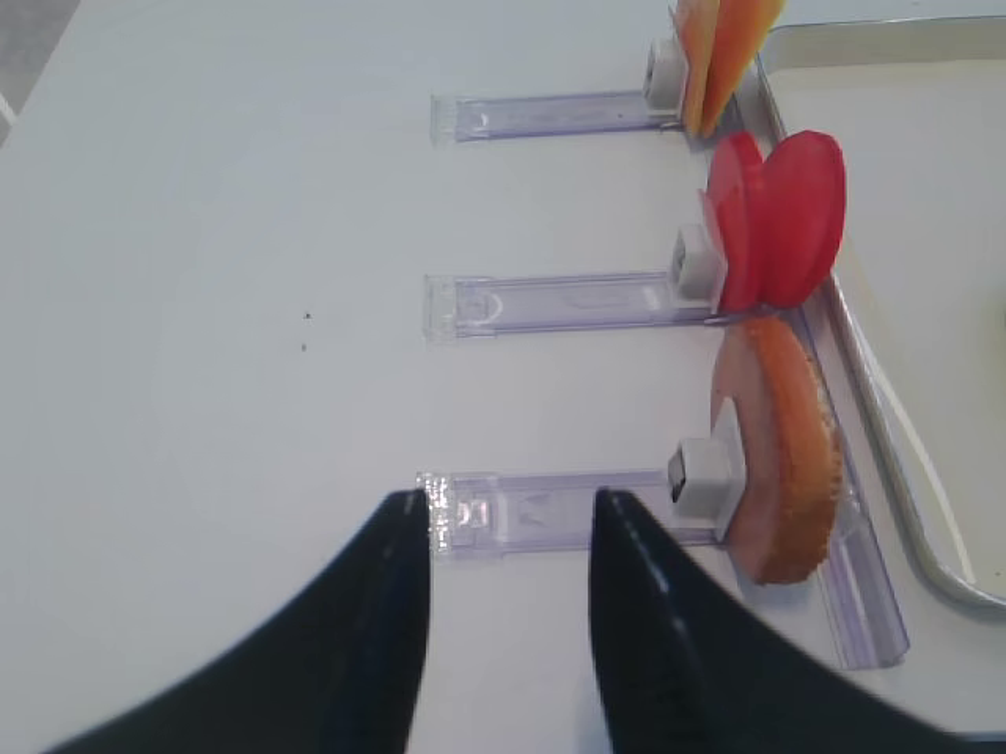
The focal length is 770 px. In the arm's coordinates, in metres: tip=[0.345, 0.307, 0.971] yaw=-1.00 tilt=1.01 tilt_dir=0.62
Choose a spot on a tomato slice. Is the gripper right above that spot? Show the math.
Tomato slice: pixel (805, 168)
Where the gripper would land: (550, 738)
Offset right in the image ≈ 0.120 m
Offset up in the image ≈ 0.204 m
Image right, in the arm's axes = (cos(yaw), sin(yaw)) = (cos(-1.00), sin(-1.00)) = (0.540, -0.841)
Image up, in the arm's axes = (-sin(yaw), cos(yaw)) = (0.841, 0.540)
Move = offset right × image right + offset up × image up = 0.120 × (0.540, -0.841) + 0.204 × (0.841, 0.540) = (0.236, 0.009) m
Target = tip + move = (0.345, 0.307) + (0.236, 0.009) = (0.581, 0.316) m
Length of the move = √(0.236² + 0.009²) = 0.236 m
Lined up (within 0.02 m)? 0.236 ≥ 0.02, so no
